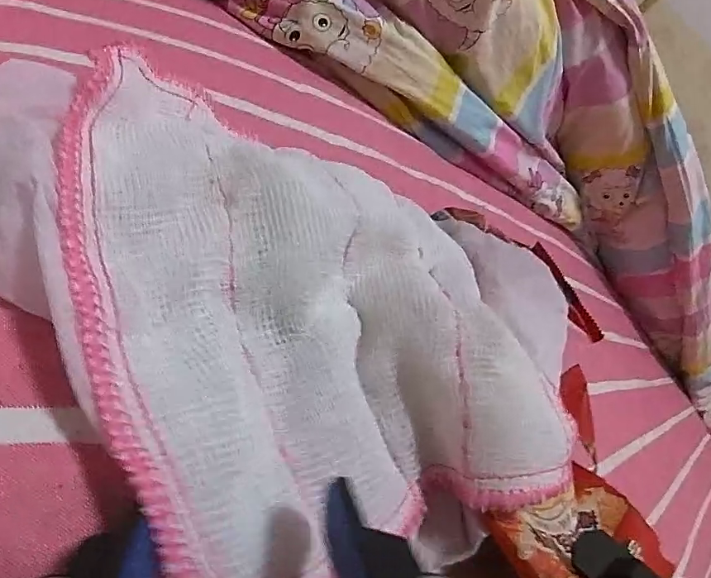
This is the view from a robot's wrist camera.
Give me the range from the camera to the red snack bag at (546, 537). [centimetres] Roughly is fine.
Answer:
Roughly 16 cm
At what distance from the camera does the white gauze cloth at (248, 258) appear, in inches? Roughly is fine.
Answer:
Roughly 6 in
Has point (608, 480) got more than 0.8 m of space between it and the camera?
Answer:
No
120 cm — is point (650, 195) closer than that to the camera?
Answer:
Yes
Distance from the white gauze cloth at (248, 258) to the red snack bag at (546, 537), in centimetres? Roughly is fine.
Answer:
Roughly 14 cm
